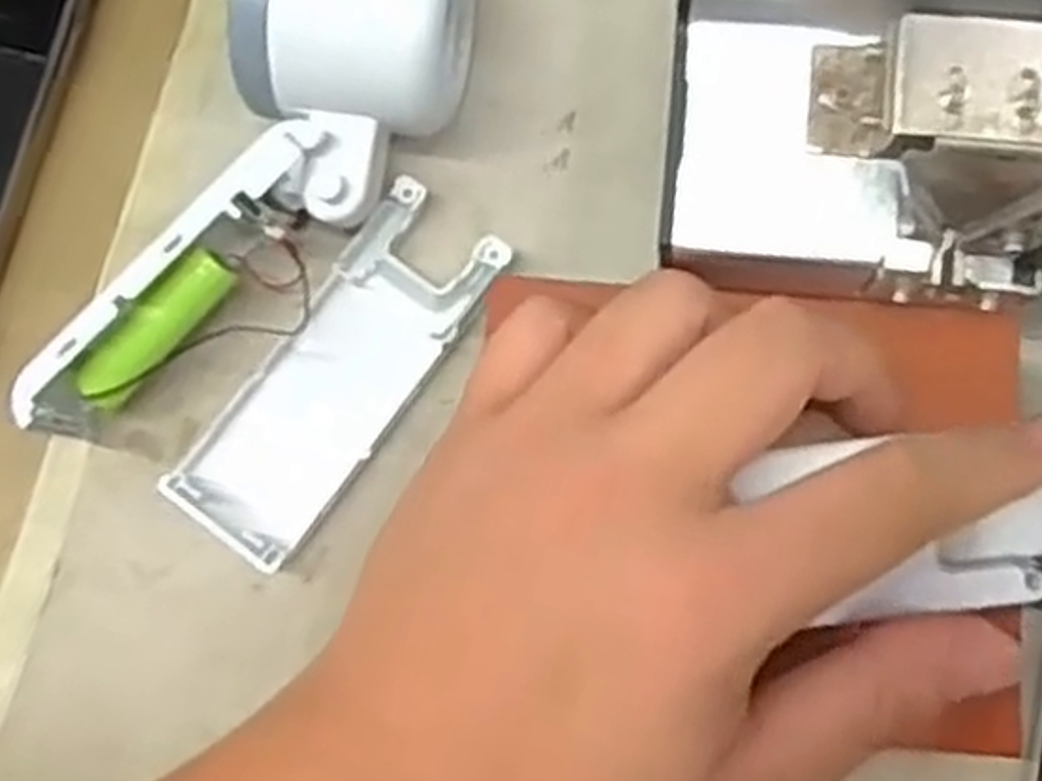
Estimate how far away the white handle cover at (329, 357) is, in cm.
35.2
